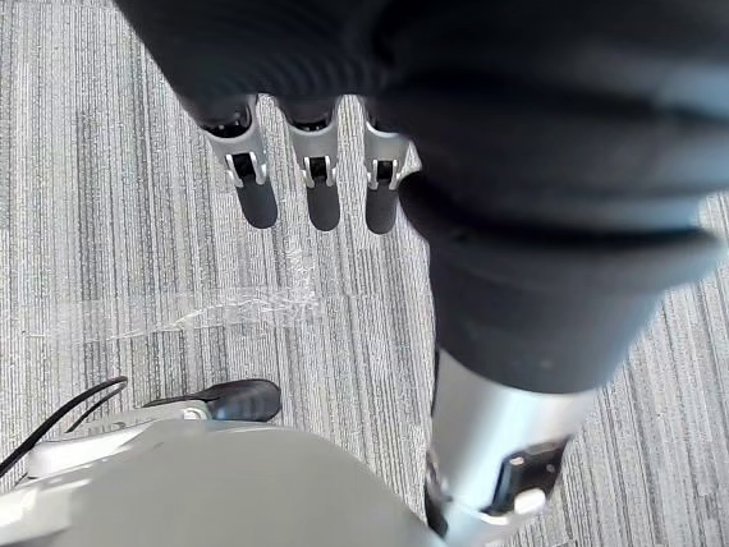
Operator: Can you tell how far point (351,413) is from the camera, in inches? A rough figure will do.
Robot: 23 inches.
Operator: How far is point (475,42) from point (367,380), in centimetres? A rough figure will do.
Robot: 60 centimetres.
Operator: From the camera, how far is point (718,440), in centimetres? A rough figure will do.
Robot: 81 centimetres.
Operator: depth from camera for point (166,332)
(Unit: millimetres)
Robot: 553 millimetres.
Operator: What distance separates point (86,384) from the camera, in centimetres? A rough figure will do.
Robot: 52 centimetres.
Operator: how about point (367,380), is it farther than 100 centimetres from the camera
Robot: No.
